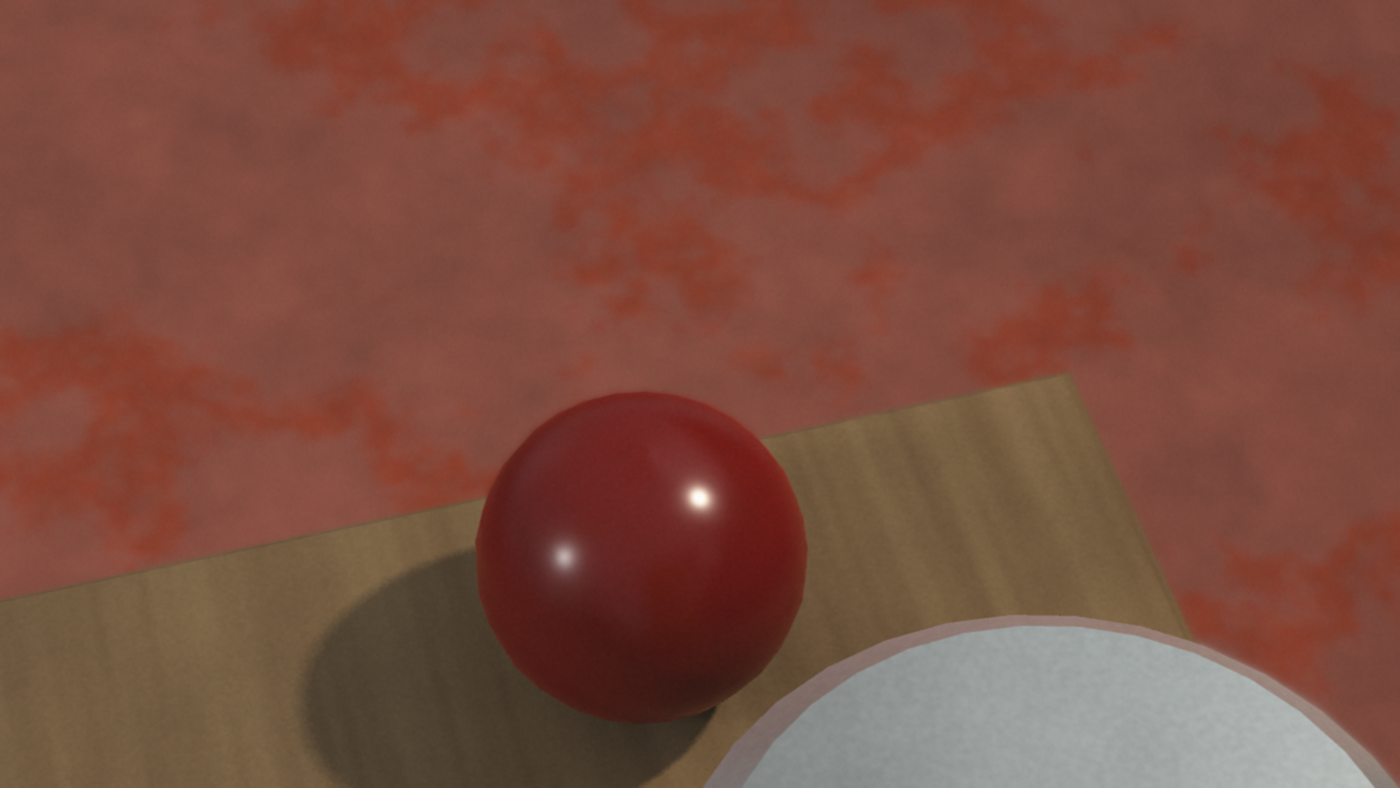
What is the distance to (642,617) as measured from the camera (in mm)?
366

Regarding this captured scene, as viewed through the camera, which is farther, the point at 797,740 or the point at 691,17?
the point at 691,17

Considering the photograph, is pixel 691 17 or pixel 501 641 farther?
pixel 691 17

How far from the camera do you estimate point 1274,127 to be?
5.129 ft

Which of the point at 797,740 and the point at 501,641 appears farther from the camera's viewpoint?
the point at 501,641

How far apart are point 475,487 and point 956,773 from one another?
45.97 inches

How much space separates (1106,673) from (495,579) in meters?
0.14

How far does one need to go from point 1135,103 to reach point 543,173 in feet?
1.03

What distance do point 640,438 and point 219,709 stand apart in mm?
71

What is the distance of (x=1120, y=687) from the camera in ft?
0.83

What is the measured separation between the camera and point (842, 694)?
252 mm

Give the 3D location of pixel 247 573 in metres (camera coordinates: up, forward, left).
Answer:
(-0.025, 0.411, 0.062)

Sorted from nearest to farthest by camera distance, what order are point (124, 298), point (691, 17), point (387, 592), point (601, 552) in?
point (601, 552)
point (387, 592)
point (124, 298)
point (691, 17)

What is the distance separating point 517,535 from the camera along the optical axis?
372mm

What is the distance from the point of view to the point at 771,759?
24.8 centimetres

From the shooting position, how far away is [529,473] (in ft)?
1.23

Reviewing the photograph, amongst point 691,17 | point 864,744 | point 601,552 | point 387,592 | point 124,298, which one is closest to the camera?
point 864,744

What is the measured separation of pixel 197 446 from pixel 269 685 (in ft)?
3.41

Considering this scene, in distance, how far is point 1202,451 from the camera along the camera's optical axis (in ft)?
4.67

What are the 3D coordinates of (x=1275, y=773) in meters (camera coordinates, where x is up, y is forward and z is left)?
(-0.031, 0.248, -0.048)

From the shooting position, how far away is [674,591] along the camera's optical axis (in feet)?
1.20

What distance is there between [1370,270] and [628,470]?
1184 mm

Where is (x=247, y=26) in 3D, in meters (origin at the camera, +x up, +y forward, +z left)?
(0.197, 1.608, 0.243)
